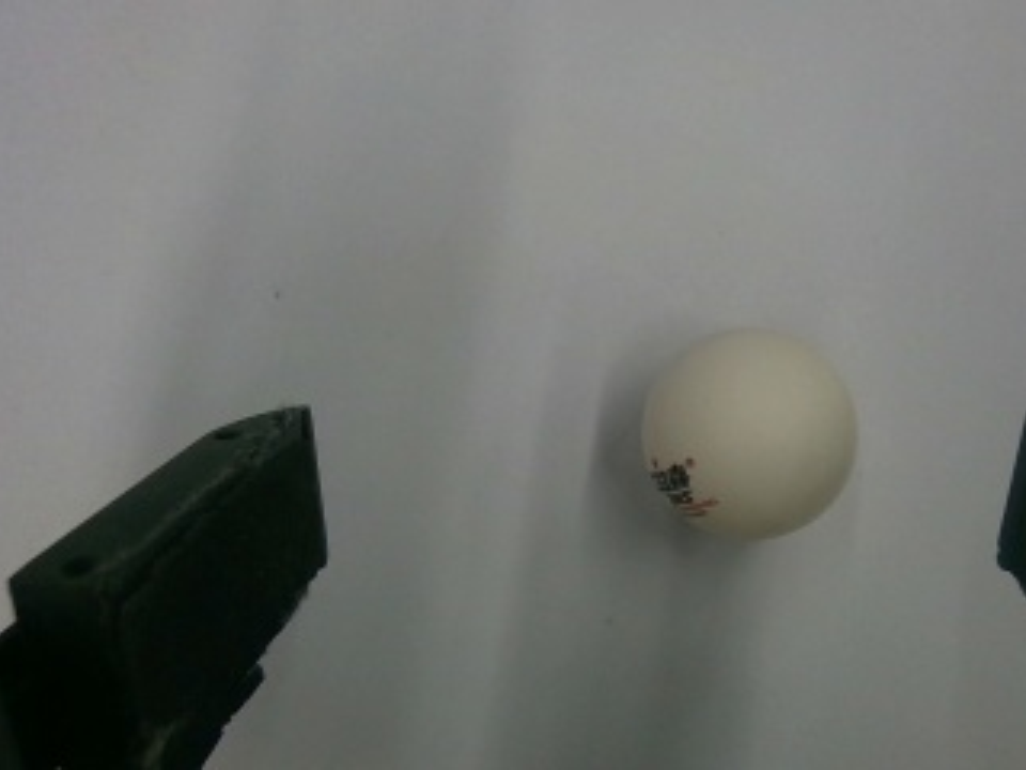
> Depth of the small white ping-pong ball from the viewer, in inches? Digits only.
4.7
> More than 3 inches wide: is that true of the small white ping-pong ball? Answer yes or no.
no
